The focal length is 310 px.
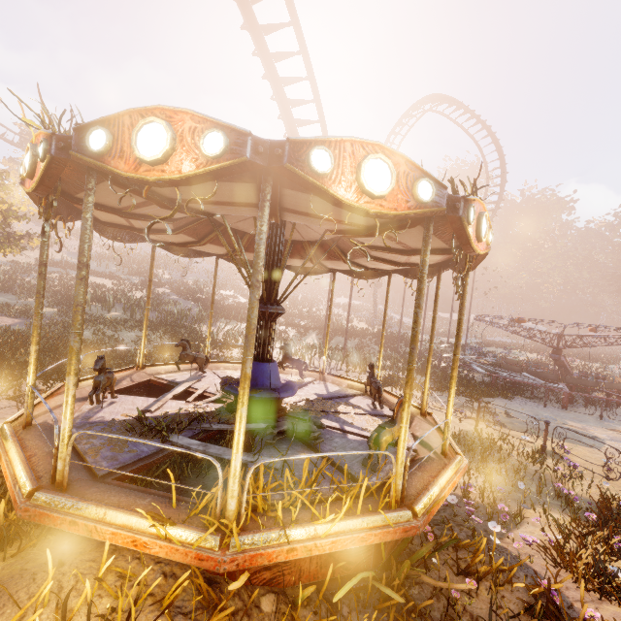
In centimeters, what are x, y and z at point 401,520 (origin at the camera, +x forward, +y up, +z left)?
(336, -227, -98)

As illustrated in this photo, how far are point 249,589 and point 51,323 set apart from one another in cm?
1541

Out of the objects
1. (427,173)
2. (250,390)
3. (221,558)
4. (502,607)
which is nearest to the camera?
(221,558)

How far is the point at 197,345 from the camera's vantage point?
16.1m

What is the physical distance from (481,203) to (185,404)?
247 inches

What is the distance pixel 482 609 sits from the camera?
3584 mm

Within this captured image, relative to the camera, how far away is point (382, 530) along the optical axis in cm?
321

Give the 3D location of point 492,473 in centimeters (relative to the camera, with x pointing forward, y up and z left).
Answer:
(761, -401, -446)

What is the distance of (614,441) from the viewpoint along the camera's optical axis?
11.0m

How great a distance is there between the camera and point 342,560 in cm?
358

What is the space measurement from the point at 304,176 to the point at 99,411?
5488mm

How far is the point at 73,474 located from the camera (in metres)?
3.53

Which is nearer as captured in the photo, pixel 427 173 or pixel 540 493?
pixel 427 173

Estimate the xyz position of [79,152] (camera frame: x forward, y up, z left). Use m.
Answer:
(2.90, 1.47, 2.16)

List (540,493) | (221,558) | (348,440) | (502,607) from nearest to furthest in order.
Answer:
(221,558) → (502,607) → (348,440) → (540,493)

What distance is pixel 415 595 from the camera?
12.2 ft

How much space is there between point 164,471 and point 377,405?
4.89 m

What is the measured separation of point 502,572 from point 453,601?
44.4 inches

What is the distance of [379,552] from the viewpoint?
384 centimetres

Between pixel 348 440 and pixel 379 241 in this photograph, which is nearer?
pixel 379 241

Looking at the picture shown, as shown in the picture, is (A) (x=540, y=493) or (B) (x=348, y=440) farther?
(A) (x=540, y=493)

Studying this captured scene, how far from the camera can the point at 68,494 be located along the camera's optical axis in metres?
3.21

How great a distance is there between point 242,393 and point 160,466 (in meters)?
2.81
